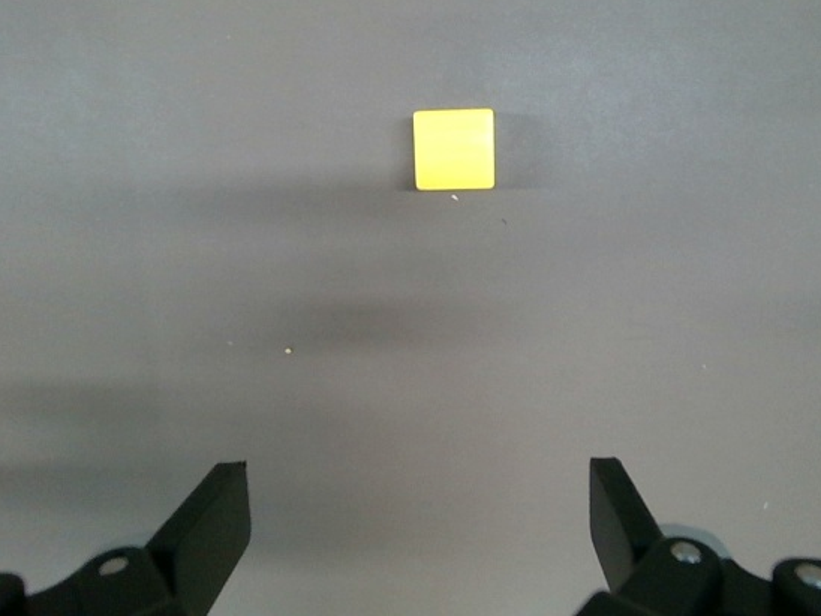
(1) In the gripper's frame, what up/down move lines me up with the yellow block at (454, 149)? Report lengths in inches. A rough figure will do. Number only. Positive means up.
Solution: 4
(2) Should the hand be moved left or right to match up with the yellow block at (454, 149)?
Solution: right
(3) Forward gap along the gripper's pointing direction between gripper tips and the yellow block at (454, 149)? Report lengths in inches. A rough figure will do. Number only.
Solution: 8
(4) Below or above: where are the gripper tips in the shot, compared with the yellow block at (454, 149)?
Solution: below
